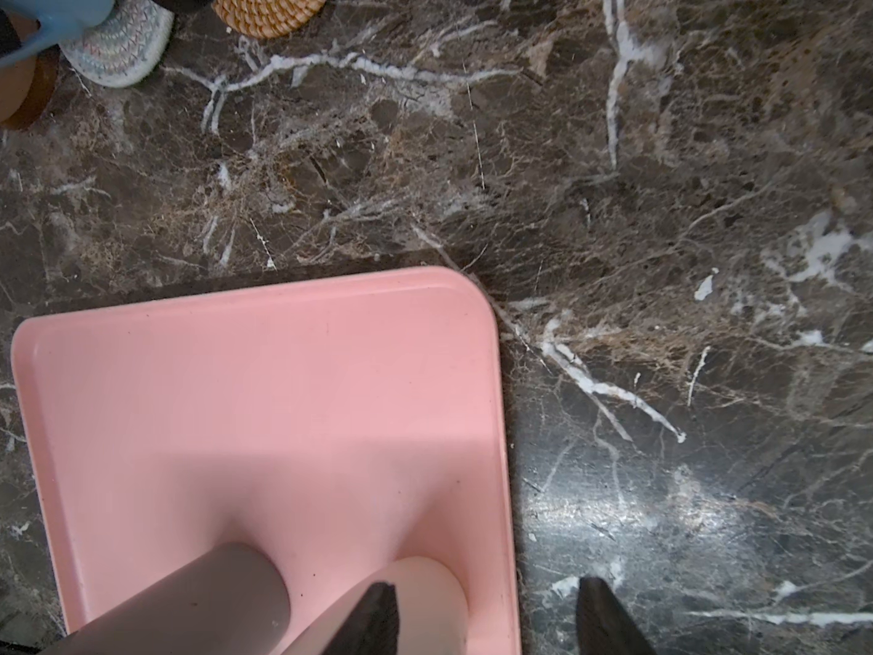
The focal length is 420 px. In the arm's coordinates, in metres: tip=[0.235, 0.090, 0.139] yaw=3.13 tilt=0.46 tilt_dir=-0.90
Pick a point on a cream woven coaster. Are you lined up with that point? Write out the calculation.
Cream woven coaster: pixel (117, 54)
Going straight down, the gripper lands at: (557, 439)
Error right in the image ≈ -0.275 m
Error up in the image ≈ 0.212 m
Image right, in the arm's axes = (cos(yaw), sin(yaw)) = (cos(3.13), sin(3.13)) = (-1.000, 0.012)
Image up, in the arm's axes = (-sin(yaw), cos(yaw)) = (-0.012, -1.000)
Move = error right * image right + error up * image up = -0.275 * (-1.000, 0.012) + 0.212 * (-0.012, -1.000) = (0.272, -0.215) m
Target = tip + move = (0.235, 0.090) + (0.272, -0.215) = (0.507, -0.125) m
Length of the move = sqrt(0.272^2 + (-0.215)^2) = 0.347 m
Lined up (within 0.02 m)? 0.347 >= 0.02, so no
